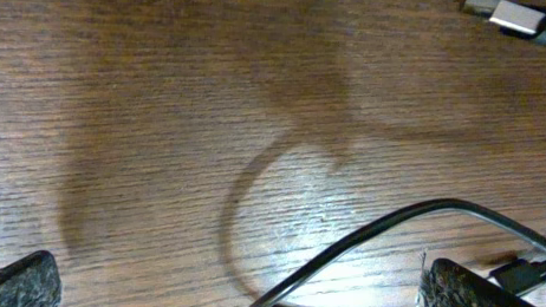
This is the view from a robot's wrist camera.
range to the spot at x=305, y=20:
8.8 centimetres
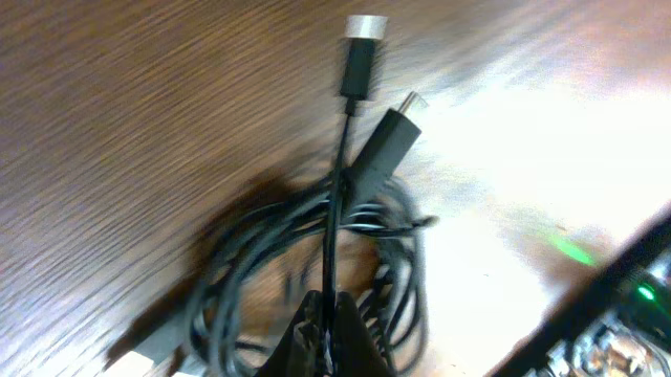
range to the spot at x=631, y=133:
27.8 centimetres
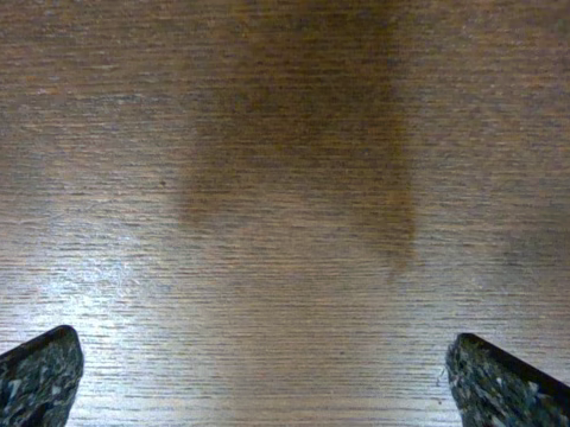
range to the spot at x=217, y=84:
9.5 centimetres
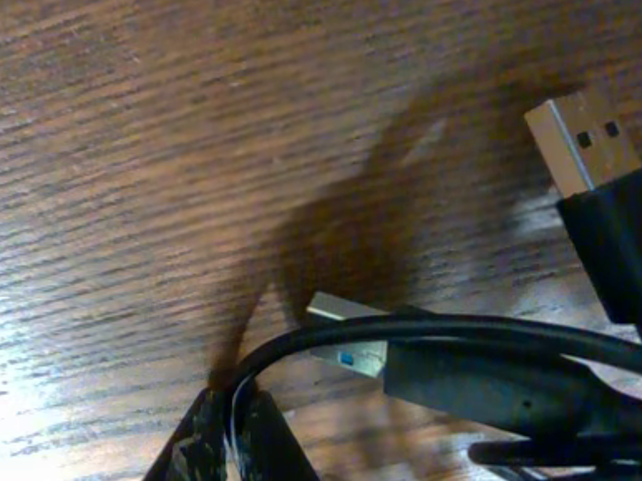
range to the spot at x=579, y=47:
7.9 centimetres
